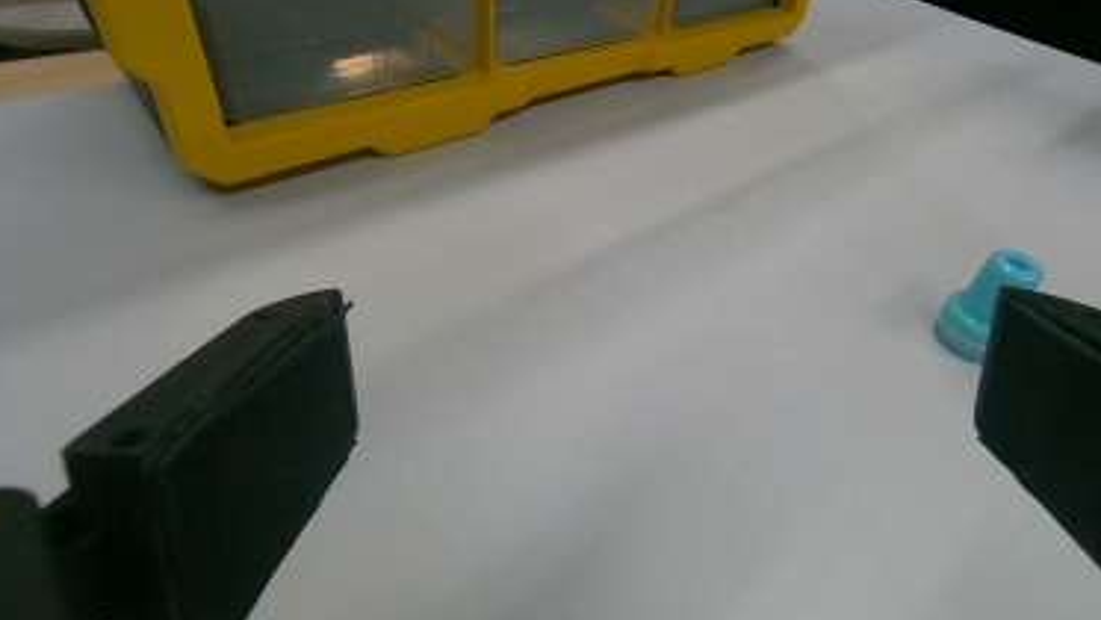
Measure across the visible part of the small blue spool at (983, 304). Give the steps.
True size ~ 4.2 cm
Endpoints: (950, 350), (1023, 251)
Size in pixels = sqrt((1023 - 950)**2 + (350 - 251)**2) = 123 px
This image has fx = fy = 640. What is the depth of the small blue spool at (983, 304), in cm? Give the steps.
Depth = focal length * true size / size in pixels = 640 * 4.2 / 123 = 21.9 cm
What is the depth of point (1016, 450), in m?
0.083
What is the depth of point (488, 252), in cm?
24.2
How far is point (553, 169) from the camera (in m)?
0.293
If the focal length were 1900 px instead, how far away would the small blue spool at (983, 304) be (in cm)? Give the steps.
Depth = focal length * true size / size in pixels = 1900 * 4.2 / 123 = 64.9 cm
